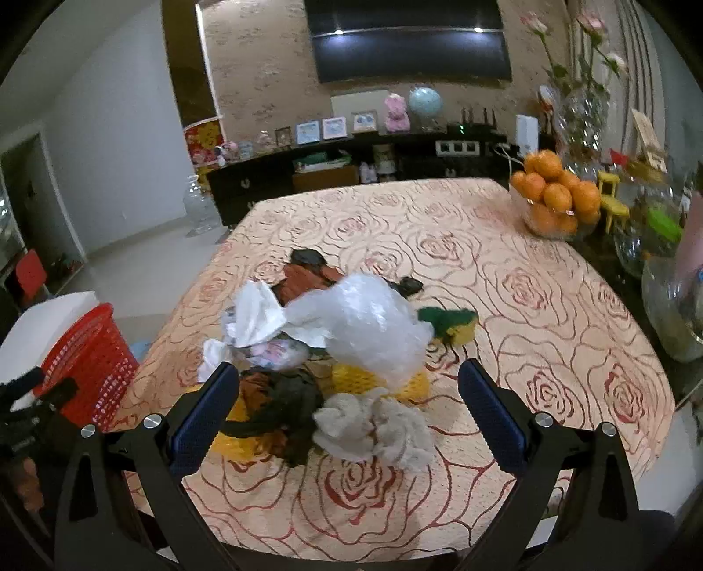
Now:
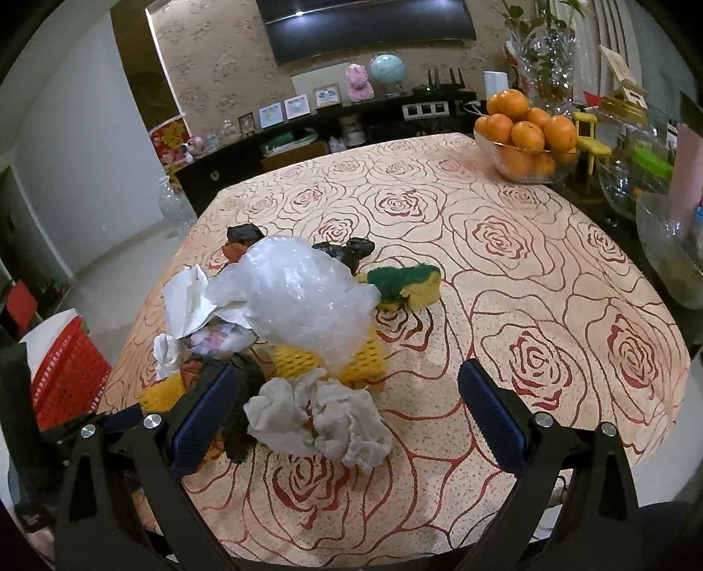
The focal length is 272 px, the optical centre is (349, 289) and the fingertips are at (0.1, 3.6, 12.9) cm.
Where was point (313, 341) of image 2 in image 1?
[383, 364]
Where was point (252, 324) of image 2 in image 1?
[329, 345]
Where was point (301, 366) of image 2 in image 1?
[358, 384]
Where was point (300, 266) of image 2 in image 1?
[384, 303]
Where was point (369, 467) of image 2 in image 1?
[416, 471]
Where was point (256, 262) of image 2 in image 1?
[349, 295]
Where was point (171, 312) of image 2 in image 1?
[236, 323]
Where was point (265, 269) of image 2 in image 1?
[356, 302]
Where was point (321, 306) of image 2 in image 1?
[395, 338]
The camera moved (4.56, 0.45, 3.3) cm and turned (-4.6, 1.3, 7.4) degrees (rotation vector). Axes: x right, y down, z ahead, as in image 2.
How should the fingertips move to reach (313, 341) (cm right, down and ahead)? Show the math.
In image 1: (383, 364)
Lens distortion: small
Corrected for the turn = (383, 364) rotated by (4.6, -1.3, -7.4) degrees = (384, 336)
Shift in x = 384 - 313 = 71 px
Pixels from centre = 384 - 349 = 35 px
Depth = (focal length * move right - pixels from centre * move ahead) / shift = (272 * 4.56 - 35 * 3.3) / 71 = (1240.32 - 115.5) / 71 = 1124.82 / 71 = 15.8 cm
Right of the camera = (x - centre x) * depth / focal length = (313 - 349) * 15.8 / 272 = -2.1 cm
Down from the camera = (y - centre y) * depth / focal length = (341 - 289) * 15.8 / 272 = 3.0 cm
Offset = (right, down, depth) - fingertips = (-2.1, 3.0, 15.8) - (0.1, 3.6, 12.9) = (-2.2, -0.6, 2.9) cm
Between the fingers? no
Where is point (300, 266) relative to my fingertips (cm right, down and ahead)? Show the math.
In image 1: (384, 303)
Lens distortion: small
Corrected for the turn = (384, 303) rotated by (4.6, -1.3, -7.4) degrees = (378, 277)
Shift in x = 378 - 300 = 78 px
Pixels from centre = 378 - 349 = 29 px
Depth = (focal length * move right - pixels from centre * move ahead) / shift = (272 * 4.56 - 29 * 3.3) / 78 = (1240.32 - 95.7) / 78 = 1144.62 / 78 = 14.7 cm
Right of the camera = (x - centre x) * depth / focal length = (300 - 349) * 14.7 / 272 = -2.6 cm
Down from the camera = (y - centre y) * depth / focal length = (266 - 289) * 14.7 / 272 = -1.2 cm
Offset = (right, down, depth) - fingertips = (-2.6, -1.2, 14.7) - (0.1, 3.6, 12.9) = (-2.7, -4.8, 1.8) cm
Between the fingers? no
